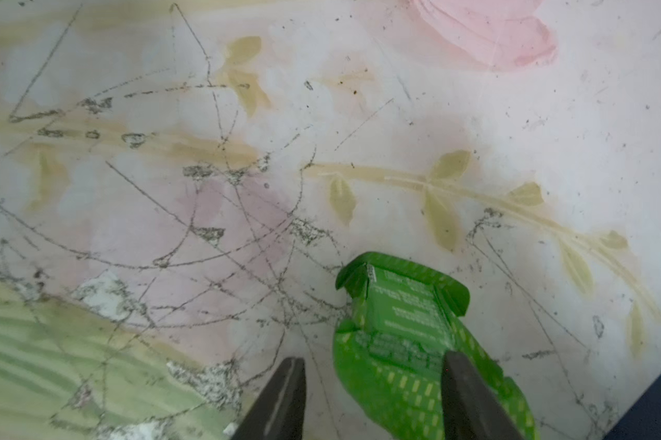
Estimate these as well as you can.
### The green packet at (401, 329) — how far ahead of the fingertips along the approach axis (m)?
0.018 m.

